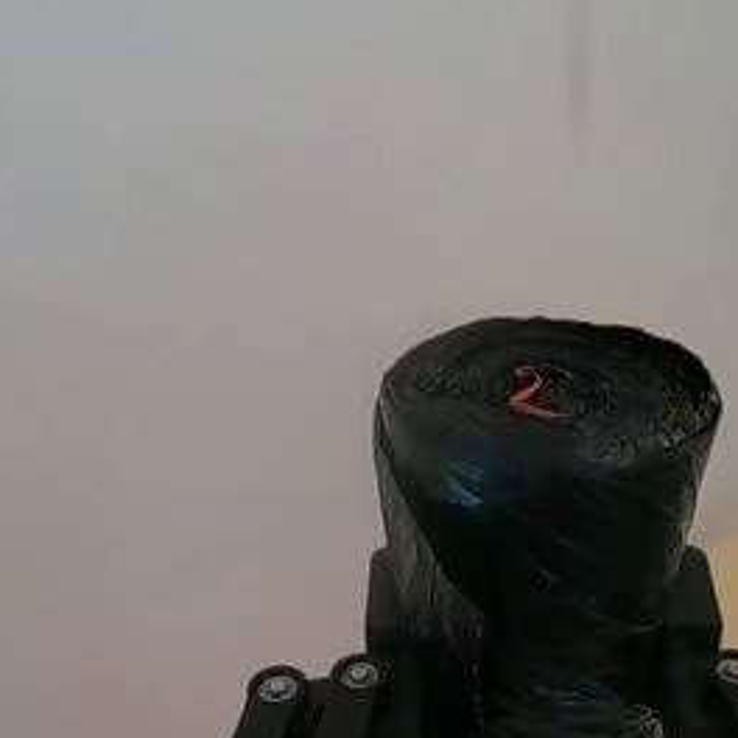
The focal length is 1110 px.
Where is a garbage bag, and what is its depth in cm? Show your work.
Pixel: (538, 440)
Endpoints: (398, 576), (677, 563)
Span in pixels = √((677 - 398)² + (576 - 563)²) = 279 px
Real span ≈ 4.1 cm
Depth = focal length · real span / span in pixels = 1110 · 4.1 / 279 = 16.3 cm
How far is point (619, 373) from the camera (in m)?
0.163
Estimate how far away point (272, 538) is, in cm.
44.5
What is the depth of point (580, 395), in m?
0.159
